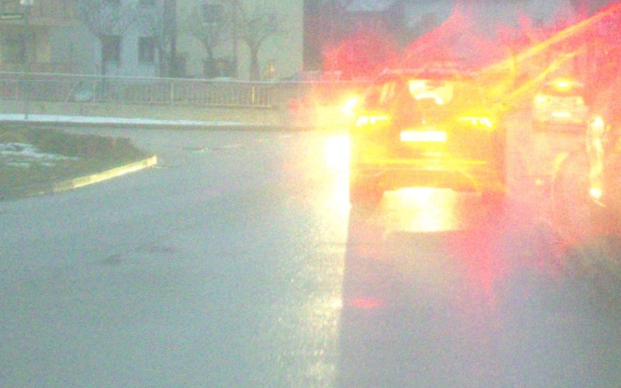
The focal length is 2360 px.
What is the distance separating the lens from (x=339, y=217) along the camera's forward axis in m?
26.4

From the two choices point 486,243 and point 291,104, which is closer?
point 486,243

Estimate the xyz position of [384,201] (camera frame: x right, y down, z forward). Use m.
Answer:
(0.83, 0.09, 26.66)

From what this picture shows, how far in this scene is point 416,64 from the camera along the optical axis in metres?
26.4

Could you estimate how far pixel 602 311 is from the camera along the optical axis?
15.1 metres

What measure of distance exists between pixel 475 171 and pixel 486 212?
478 mm

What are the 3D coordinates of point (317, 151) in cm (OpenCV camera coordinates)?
(8, -47, 2662)

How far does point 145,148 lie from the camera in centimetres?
3840

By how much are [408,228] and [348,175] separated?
91 centimetres

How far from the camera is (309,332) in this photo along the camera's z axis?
13.8 meters

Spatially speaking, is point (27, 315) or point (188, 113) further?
point (188, 113)

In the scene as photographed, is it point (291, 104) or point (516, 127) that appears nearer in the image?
point (516, 127)

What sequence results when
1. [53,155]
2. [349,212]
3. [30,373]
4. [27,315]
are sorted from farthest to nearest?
[53,155] > [349,212] > [27,315] > [30,373]

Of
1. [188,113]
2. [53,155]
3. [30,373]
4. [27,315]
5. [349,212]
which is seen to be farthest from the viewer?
[188,113]

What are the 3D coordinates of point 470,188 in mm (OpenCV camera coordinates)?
(1795, -55, 26492)

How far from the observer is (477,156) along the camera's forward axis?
2651 cm

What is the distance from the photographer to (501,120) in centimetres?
2651

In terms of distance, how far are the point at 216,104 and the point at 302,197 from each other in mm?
30583

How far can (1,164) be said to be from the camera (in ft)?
113

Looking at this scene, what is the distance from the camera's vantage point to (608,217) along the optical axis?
21184 millimetres

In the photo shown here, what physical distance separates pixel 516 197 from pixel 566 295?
32.0ft

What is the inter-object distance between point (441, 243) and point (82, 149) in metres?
13.4

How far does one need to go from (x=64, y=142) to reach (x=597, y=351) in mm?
26793
